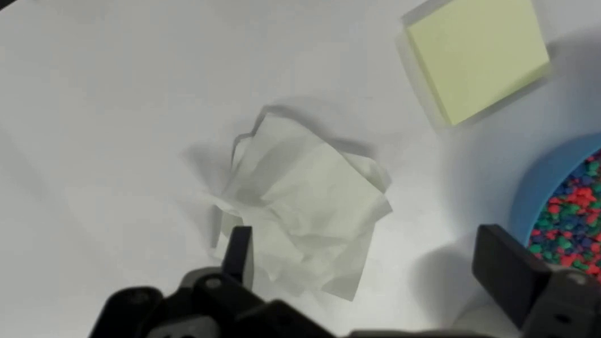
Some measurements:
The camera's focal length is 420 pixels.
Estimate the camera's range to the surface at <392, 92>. It's about 0.310 metres away.
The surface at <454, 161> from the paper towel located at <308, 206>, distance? That's roughly 0.121 metres.
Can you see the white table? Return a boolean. true
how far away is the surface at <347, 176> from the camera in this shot Roughly 0.326 metres from the viewpoint.
